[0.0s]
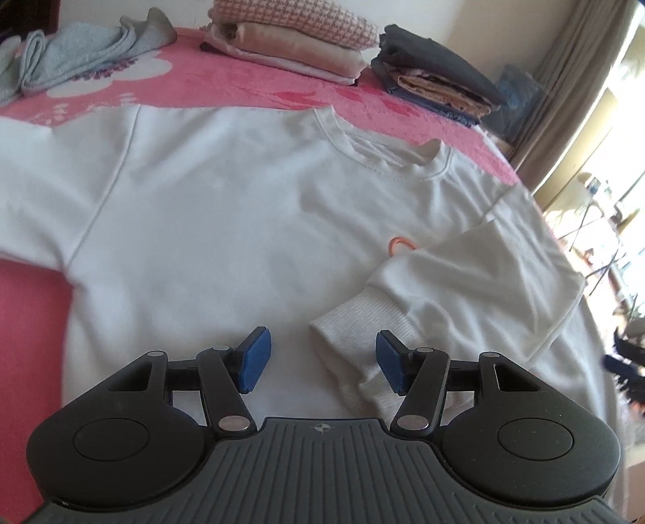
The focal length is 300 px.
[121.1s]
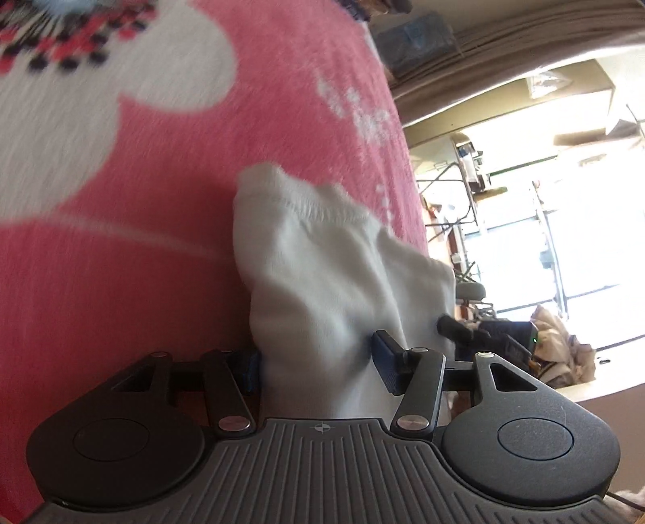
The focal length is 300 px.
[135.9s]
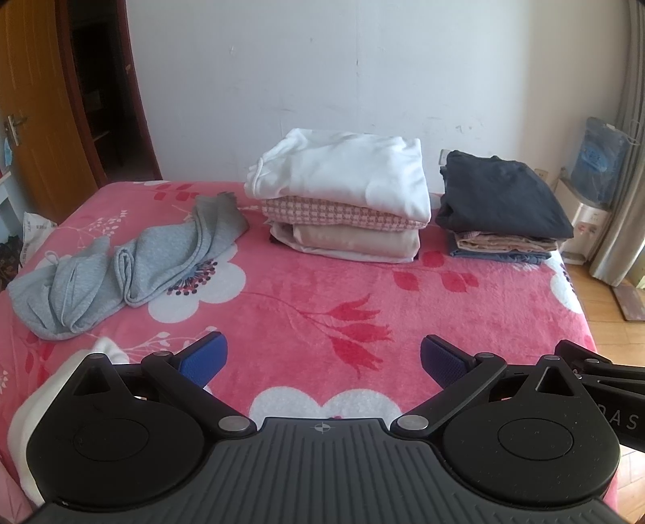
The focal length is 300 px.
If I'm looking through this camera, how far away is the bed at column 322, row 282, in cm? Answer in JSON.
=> {"value_cm": 52.1}
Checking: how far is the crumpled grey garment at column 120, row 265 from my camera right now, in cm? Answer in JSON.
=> {"value_cm": 47.3}
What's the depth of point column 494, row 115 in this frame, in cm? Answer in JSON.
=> {"value_cm": 108.1}
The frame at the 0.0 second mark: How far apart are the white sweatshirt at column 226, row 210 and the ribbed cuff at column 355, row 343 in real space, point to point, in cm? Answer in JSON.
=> {"value_cm": 12.4}
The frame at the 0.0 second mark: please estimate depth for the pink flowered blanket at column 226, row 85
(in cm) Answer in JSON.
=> {"value_cm": 32.2}
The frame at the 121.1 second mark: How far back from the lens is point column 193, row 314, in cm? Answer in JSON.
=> {"value_cm": 11.9}
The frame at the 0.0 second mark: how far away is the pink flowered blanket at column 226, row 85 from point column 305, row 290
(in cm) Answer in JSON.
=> {"value_cm": 30.1}
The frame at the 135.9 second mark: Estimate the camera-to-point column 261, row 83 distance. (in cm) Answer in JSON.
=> {"value_cm": 119.9}
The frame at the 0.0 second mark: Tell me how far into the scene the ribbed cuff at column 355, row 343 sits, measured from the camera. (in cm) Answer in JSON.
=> {"value_cm": 16.7}
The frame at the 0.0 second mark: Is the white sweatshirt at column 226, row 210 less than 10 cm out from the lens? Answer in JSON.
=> {"value": false}
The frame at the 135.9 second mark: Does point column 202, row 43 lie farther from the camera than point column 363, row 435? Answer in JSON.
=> {"value": true}
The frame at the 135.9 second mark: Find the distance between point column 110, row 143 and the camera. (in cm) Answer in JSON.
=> {"value_cm": 202.0}
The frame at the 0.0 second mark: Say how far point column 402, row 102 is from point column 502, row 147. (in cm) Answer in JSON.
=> {"value_cm": 119.5}
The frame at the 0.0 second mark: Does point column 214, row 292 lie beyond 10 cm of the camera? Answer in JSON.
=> {"value": true}
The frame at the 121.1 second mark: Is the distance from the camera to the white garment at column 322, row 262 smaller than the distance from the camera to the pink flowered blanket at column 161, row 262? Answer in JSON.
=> {"value": false}
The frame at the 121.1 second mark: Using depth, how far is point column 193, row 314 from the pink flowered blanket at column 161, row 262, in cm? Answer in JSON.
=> {"value_cm": 2.6}
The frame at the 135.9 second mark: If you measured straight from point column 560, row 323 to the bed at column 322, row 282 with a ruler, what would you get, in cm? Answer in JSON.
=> {"value_cm": 44.2}
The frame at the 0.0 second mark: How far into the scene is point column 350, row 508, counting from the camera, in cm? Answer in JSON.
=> {"value_cm": 3.9}
